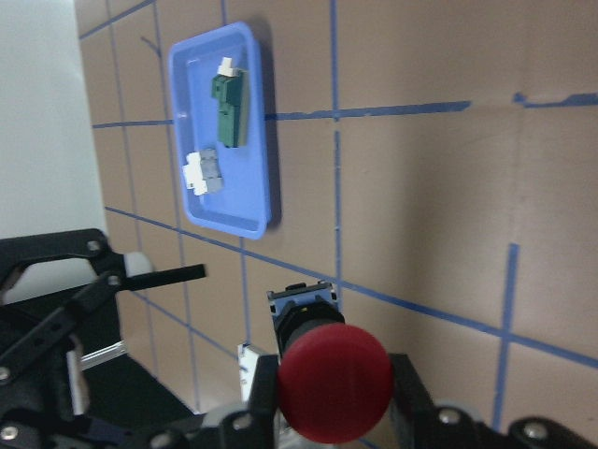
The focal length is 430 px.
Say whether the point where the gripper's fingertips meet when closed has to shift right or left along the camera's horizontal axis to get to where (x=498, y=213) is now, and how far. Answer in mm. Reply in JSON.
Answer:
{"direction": "right", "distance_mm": 191}

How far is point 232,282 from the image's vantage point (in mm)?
857

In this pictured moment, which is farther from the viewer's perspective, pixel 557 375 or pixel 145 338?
pixel 145 338

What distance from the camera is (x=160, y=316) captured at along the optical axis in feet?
3.81

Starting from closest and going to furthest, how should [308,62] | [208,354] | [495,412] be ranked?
[495,412], [308,62], [208,354]

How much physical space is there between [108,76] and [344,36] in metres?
0.78

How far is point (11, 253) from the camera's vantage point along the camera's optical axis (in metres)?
0.19

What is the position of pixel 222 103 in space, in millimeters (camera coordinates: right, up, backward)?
(-125, 194, -695)

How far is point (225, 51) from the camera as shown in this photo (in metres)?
0.72

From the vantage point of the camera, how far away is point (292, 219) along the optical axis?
68.4 centimetres

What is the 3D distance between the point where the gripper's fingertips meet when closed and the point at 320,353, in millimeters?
28

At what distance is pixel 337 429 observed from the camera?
0.14 meters

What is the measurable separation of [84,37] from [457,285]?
1152mm

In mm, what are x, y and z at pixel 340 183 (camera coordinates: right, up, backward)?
(54, 56, -596)

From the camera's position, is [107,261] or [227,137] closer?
[107,261]

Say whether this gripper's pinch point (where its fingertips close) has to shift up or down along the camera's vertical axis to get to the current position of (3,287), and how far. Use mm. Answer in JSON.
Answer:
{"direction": "up", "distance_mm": 30}

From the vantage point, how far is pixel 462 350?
510mm

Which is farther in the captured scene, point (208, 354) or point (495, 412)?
point (208, 354)

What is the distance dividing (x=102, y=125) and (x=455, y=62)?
1027 millimetres

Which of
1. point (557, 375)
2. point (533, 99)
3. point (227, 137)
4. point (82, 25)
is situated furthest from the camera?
point (82, 25)

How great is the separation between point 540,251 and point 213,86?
51.9cm

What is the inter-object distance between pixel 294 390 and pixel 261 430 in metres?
0.03

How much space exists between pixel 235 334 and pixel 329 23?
0.61m

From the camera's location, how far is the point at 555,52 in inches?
14.96

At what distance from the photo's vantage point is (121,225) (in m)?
1.23

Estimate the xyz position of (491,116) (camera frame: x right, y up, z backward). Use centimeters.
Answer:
(18.9, 10.7, -43.2)

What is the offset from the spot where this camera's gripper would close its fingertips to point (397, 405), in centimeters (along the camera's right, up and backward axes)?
(2.0, -0.1, 1.8)
